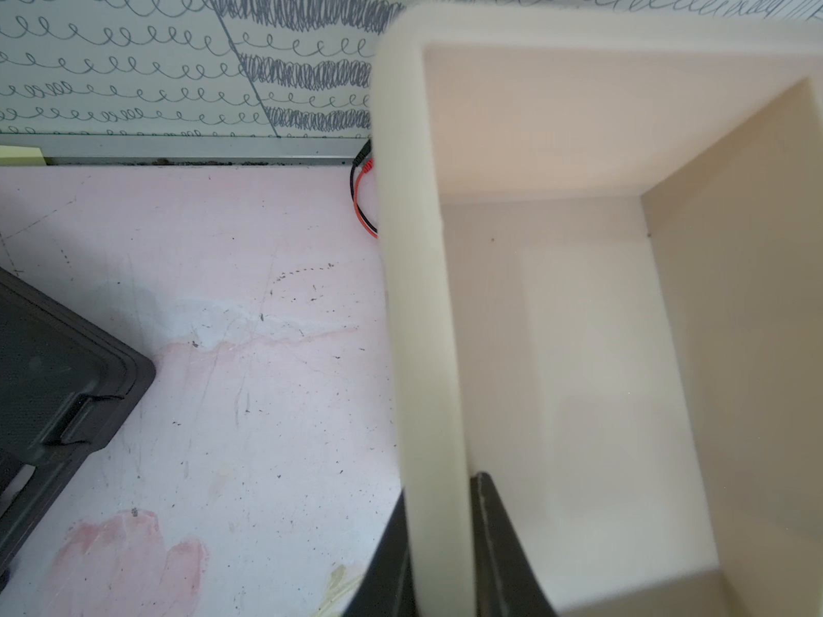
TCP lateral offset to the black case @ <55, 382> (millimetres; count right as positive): -256
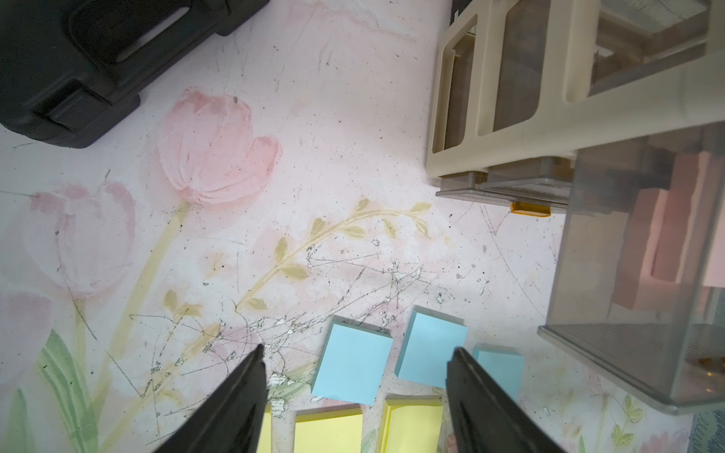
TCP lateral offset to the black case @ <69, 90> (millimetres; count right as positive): -204
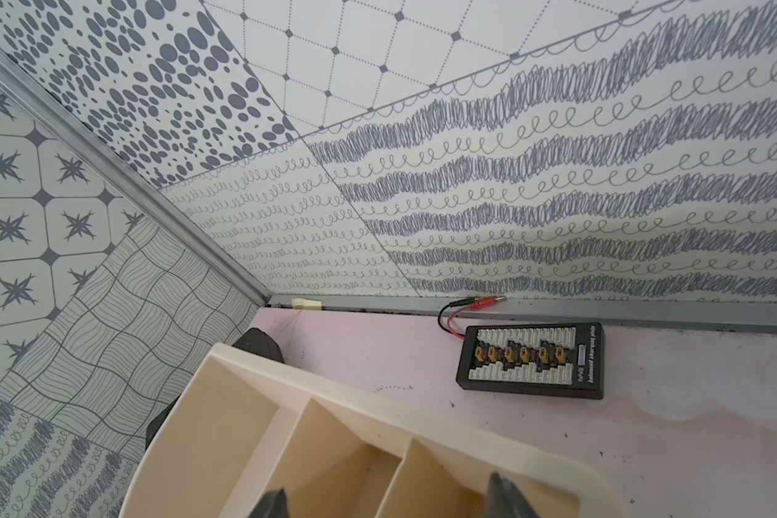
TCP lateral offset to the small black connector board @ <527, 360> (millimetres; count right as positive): 143
